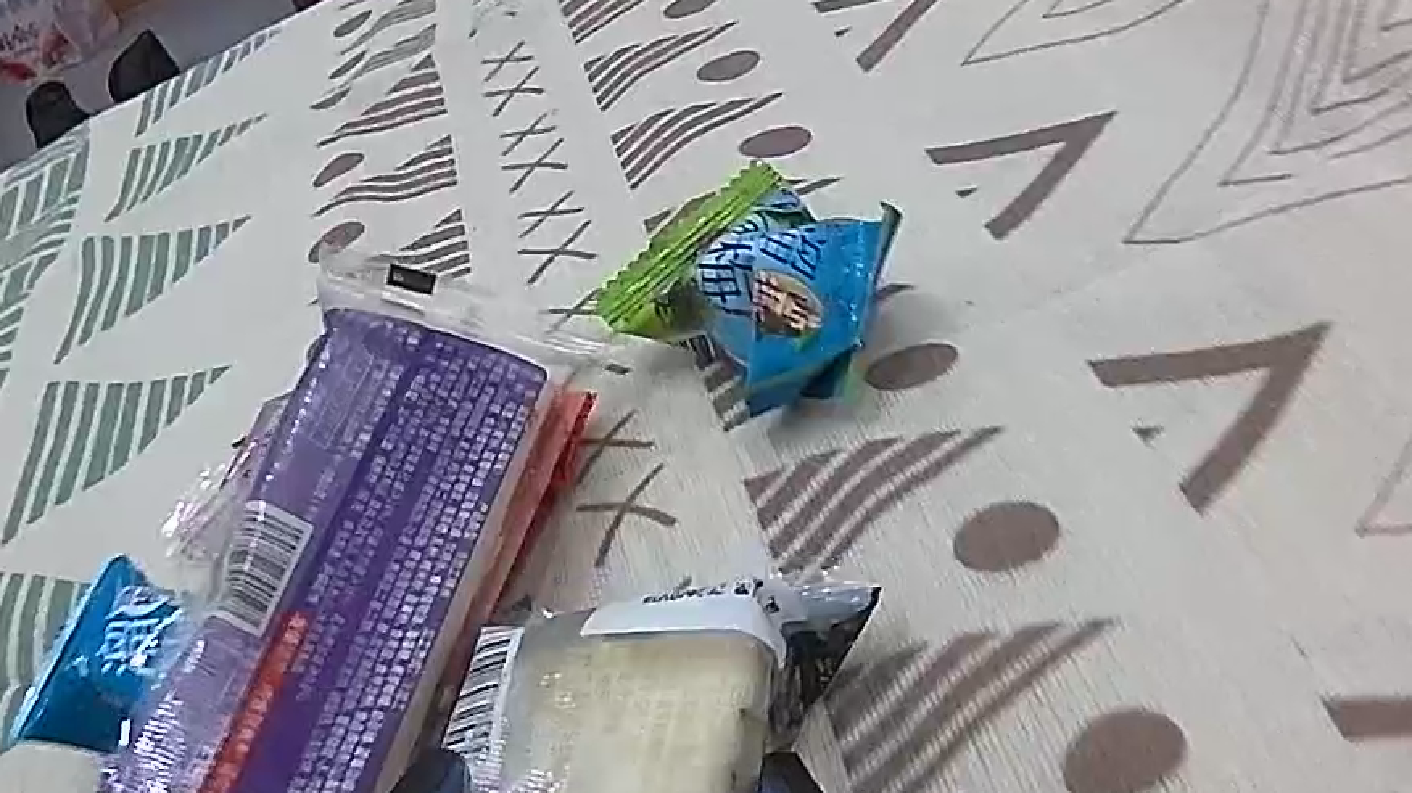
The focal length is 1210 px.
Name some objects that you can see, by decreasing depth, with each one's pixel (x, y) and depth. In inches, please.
- blue candy wrapper: [786, 295], 8.6 in
- blue candy wrapper: [118, 645], 8.2 in

